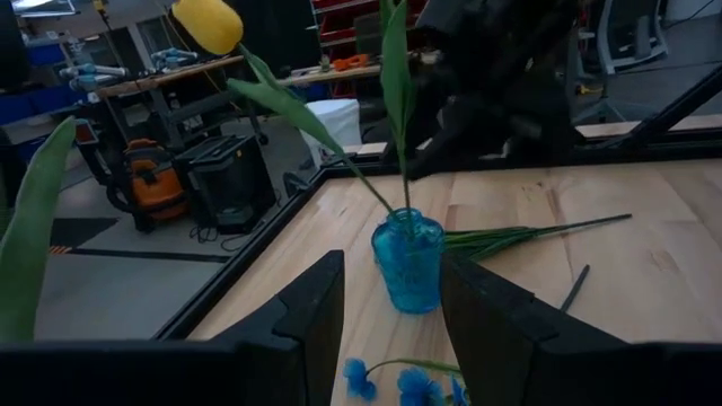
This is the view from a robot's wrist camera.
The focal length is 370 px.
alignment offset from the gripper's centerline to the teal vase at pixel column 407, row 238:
Right: 3.0 centimeters and down: 8.7 centimeters
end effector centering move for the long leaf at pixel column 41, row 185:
Left: 15.5 centimeters and up: 0.9 centimeters
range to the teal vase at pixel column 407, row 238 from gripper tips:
22.9 centimeters
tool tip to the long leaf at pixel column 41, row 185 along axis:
5.9 centimeters
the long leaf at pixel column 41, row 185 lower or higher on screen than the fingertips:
Higher
